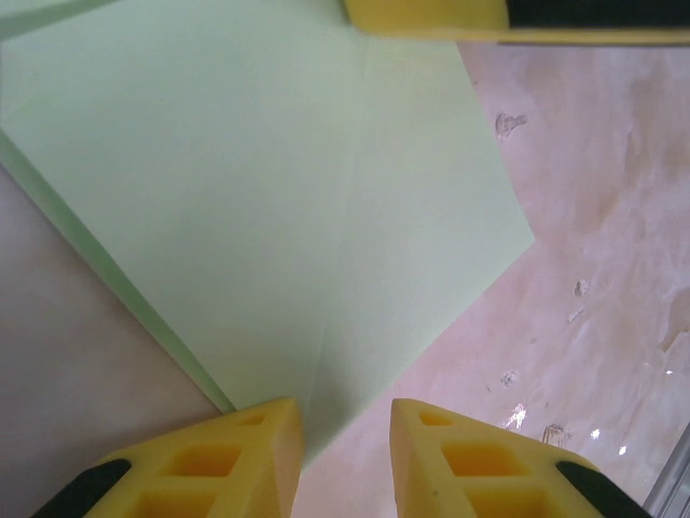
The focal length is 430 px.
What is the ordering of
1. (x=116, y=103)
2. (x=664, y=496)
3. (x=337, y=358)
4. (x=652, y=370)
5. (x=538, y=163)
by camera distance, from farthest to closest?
(x=664, y=496)
(x=652, y=370)
(x=538, y=163)
(x=337, y=358)
(x=116, y=103)

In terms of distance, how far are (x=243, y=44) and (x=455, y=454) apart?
0.265 ft

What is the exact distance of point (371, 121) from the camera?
94mm

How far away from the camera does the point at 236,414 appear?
80 millimetres

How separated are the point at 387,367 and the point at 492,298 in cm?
4.1

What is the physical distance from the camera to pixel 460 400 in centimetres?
12.4

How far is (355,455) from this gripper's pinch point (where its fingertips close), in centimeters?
1.8

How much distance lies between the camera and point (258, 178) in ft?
0.268

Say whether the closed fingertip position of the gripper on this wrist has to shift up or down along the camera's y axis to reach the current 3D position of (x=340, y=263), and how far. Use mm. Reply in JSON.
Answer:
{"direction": "up", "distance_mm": 34}

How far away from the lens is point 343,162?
3.61 inches

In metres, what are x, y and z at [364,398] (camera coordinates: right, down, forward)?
(0.007, 0.033, 0.104)

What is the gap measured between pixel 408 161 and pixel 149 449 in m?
0.079

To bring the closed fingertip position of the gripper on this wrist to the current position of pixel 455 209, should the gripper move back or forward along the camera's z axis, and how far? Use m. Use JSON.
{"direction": "forward", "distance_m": 0.019}

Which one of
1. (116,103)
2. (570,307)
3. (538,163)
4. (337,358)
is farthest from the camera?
(570,307)

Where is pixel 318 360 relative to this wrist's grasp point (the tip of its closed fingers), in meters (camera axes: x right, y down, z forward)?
(-0.005, -0.012, 0.001)

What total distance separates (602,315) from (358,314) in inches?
4.66

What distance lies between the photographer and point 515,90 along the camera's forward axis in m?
0.119

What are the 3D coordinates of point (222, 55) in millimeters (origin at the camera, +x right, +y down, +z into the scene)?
(-21, -37, 75)

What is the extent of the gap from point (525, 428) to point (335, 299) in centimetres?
9.6

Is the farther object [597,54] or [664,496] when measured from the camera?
[664,496]

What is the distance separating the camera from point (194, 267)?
7.7cm

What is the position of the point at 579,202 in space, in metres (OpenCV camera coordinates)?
(0.083, -0.021, 0.145)

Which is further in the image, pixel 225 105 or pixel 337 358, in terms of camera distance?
pixel 337 358

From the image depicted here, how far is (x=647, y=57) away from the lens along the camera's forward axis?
6.20 inches

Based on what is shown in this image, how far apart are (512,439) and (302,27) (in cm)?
8.4

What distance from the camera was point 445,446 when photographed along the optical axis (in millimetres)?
69

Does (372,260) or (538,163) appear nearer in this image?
(372,260)
